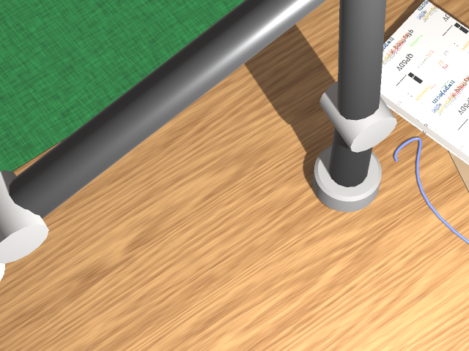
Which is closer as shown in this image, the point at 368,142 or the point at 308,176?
the point at 368,142

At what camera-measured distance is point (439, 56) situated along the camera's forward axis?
7.408 ft

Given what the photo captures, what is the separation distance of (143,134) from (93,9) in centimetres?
156.4

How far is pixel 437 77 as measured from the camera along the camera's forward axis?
2.245 metres

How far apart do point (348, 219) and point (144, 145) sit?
251 mm

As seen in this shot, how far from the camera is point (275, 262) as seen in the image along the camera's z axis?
2.153m

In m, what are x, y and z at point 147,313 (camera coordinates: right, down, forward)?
(-0.096, 0.153, 2.121)

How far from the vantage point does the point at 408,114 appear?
2227 millimetres

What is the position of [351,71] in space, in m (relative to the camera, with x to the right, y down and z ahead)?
(0.117, -0.105, 1.925)

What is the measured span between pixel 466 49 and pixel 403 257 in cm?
27.6

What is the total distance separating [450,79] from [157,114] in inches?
24.07

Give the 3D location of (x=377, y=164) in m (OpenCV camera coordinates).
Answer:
(0.162, -0.012, 2.174)

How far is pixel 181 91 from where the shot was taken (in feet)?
5.656

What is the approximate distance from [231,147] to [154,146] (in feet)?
0.292

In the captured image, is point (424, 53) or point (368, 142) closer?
point (368, 142)

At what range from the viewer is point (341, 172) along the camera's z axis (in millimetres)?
2134

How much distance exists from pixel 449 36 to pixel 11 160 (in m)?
1.071

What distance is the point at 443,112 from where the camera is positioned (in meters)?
2.223

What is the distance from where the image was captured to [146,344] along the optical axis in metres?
2.104

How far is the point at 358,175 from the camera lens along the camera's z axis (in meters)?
2.138

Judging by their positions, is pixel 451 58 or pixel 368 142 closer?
pixel 368 142
